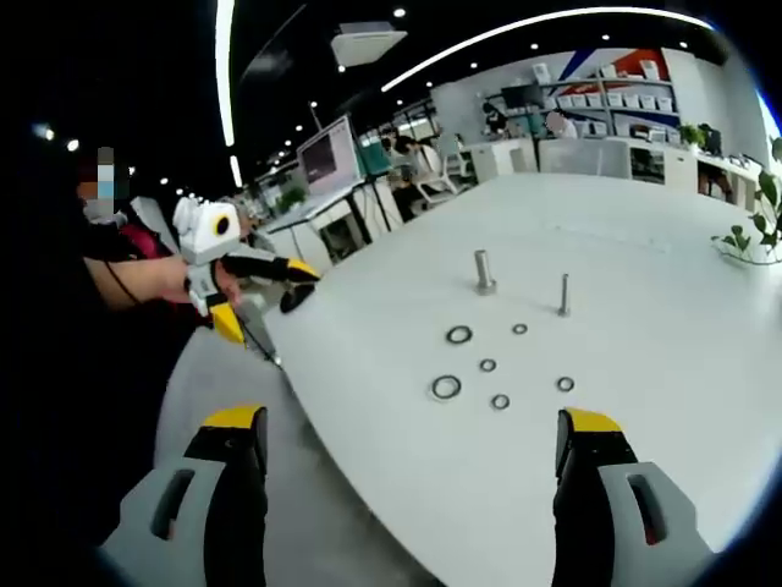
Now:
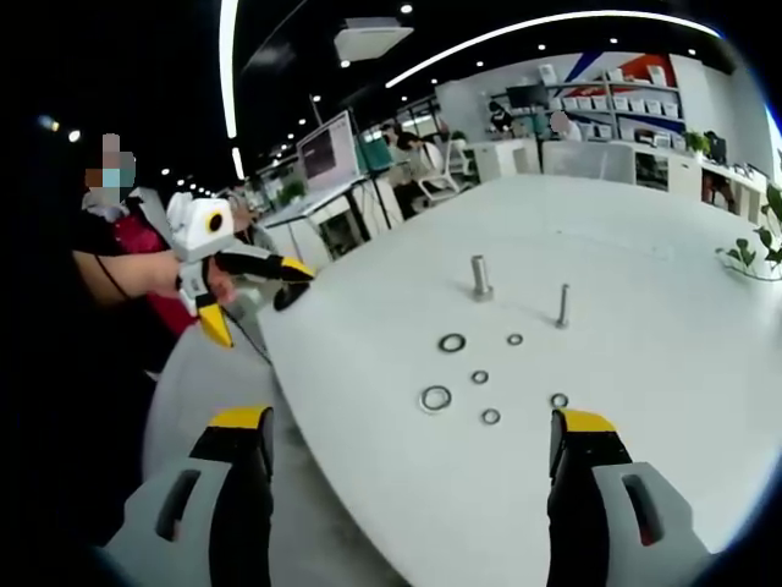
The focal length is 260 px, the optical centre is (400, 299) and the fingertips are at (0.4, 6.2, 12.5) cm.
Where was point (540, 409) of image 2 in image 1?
[547, 394]
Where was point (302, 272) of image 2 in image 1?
[308, 273]
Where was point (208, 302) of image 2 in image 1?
[219, 301]
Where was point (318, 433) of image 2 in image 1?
[329, 429]
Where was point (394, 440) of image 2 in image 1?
[405, 430]
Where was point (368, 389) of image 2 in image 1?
[378, 382]
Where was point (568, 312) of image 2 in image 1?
[569, 300]
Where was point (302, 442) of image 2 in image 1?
[315, 437]
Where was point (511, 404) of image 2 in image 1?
[519, 390]
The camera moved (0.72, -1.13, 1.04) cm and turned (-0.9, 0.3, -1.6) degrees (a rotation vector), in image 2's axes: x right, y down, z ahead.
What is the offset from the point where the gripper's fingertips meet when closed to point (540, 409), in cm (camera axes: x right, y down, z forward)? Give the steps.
Same point in image 1: (547, 394)
Lens distortion: too large to triangulate
Depth ≈ 20.4 cm
Right of the camera ≈ 13.3 cm
Down from the camera ≈ 10.4 cm
Offset = (right, down, depth) - fingertips = (13.3, 10.4, 20.4) - (0.4, 6.2, 12.5) = (12.9, 4.2, 7.9) cm
Between the fingers? no
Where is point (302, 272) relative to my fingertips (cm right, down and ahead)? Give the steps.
Same point in image 1: (308, 273)
Lens distortion: small
Corrected for the turn = (308, 273) rotated by (0.9, -0.3, 1.6) degrees = (307, 266)
Parallax in y = 266 - 272 = -6 px, too small to triangulate
Depth ≈ 31.4 cm
Right of the camera ≈ -12.5 cm
Down from the camera ≈ -3.4 cm
Offset = (right, down, depth) - fingertips = (-12.5, -3.4, 31.4) - (0.4, 6.2, 12.5) = (-12.9, -9.6, 18.9) cm
Between the fingers? no
